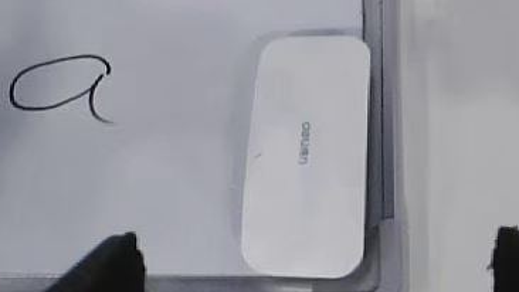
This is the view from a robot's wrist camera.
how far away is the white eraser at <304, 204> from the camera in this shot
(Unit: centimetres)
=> 34 cm
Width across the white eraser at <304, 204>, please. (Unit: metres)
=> 0.06 m
